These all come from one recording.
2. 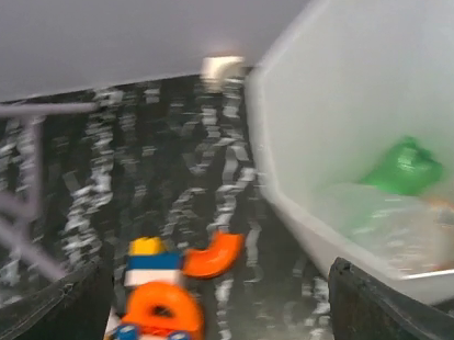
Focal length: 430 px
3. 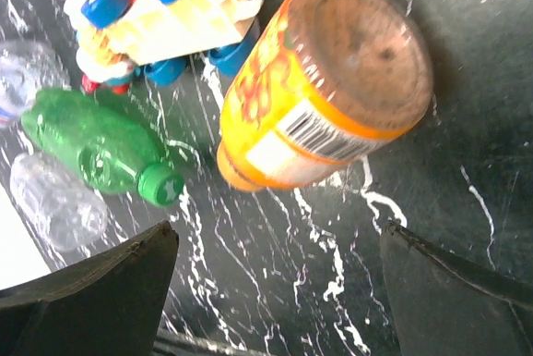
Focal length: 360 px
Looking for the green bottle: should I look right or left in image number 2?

right

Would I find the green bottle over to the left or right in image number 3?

left

